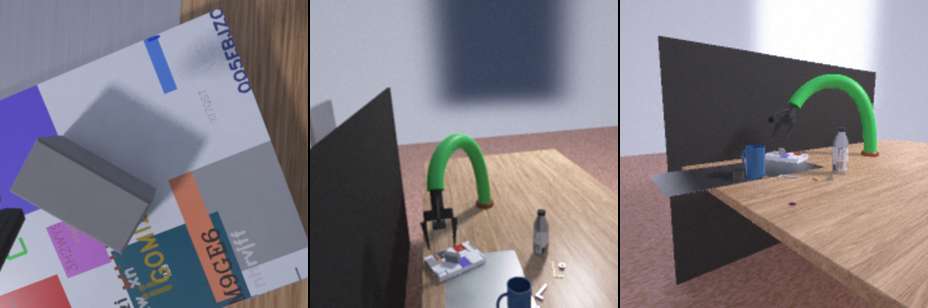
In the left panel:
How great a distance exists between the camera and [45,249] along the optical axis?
6.36 inches

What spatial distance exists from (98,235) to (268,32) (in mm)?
125

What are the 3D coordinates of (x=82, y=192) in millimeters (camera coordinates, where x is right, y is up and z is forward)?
(-27, -15, 128)

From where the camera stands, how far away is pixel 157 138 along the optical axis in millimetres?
153

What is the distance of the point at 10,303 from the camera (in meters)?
0.165

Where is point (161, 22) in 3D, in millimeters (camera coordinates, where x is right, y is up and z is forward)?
(4, 66, 167)

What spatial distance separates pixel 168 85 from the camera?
15.1 centimetres

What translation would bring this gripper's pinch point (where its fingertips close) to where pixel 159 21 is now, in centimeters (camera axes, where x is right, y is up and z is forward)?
(-0.1, 8.4, 7.2)

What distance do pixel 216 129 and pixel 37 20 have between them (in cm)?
10.6

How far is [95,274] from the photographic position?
16.1 centimetres

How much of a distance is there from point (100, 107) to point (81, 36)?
0.044 m

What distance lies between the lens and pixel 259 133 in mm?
149

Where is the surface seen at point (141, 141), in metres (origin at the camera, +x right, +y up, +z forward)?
(-0.006, 0.006, 0.154)

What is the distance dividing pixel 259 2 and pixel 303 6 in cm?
2.2

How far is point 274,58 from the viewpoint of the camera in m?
0.165

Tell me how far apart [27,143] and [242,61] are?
0.366 feet

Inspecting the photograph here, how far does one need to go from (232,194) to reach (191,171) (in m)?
0.021

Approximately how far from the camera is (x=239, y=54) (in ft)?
0.545

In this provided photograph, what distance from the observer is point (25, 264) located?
6.41 inches
